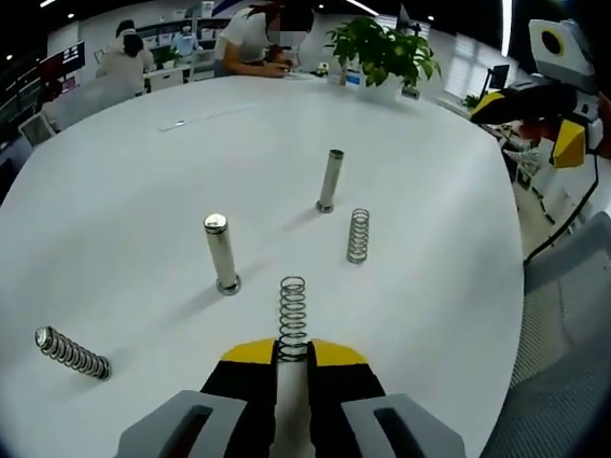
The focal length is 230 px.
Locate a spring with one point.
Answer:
(293, 316)

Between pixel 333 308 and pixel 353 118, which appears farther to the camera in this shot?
pixel 353 118

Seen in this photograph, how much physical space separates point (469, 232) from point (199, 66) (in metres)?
3.123

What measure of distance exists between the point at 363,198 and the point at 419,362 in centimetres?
16.6

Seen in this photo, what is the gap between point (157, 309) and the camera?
119 mm

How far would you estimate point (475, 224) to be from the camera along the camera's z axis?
23.6cm

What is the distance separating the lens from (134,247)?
0.149 meters

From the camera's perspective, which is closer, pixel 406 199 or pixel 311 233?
pixel 311 233

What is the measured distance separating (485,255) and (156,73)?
3.085m

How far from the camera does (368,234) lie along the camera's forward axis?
7.43 inches

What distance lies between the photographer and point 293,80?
0.839 meters

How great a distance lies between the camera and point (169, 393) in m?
0.084

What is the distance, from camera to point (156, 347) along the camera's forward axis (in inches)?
3.99

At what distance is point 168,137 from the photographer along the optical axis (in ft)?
0.999

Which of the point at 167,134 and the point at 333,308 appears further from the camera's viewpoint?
the point at 167,134

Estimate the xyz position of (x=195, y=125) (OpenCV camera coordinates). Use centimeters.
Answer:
(-19.4, -18.7, 34.3)

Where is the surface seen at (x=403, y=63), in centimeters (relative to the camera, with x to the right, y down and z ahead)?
(32.1, -53.9, 54.3)

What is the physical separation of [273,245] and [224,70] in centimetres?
122.5
